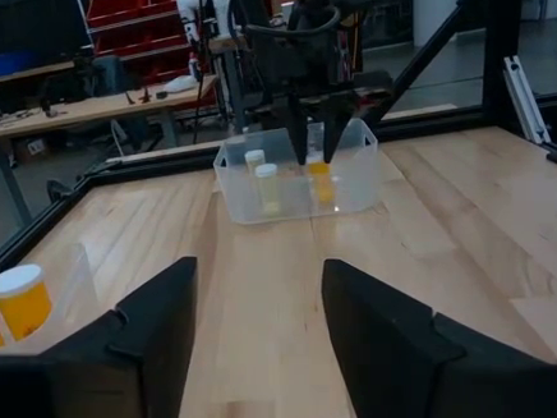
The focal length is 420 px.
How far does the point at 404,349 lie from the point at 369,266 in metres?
0.351

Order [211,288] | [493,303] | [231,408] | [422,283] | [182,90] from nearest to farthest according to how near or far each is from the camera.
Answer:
[231,408] → [493,303] → [422,283] → [211,288] → [182,90]

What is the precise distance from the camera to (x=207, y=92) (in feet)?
7.490

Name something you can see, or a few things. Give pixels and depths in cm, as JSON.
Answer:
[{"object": "orange medicine bottle", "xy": [321, 184], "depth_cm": 50.3}]

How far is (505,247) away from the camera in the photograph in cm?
41.6

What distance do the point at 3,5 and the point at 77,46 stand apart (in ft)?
2.890

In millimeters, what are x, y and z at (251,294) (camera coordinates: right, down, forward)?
(-27, 82, 395)

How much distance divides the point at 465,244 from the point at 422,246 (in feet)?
0.130

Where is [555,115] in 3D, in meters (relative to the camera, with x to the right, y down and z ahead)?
(0.454, -0.155, 0.737)

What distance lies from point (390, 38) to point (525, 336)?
16.293ft

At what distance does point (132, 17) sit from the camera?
305.9 centimetres

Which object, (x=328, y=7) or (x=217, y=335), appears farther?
(x=328, y=7)

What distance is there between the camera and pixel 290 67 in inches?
18.32

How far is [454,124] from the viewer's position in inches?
29.15

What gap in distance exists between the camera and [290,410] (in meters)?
0.276

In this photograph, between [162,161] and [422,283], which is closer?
[422,283]

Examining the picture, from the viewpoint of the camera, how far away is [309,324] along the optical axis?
35.0cm

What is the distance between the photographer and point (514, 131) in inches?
27.62
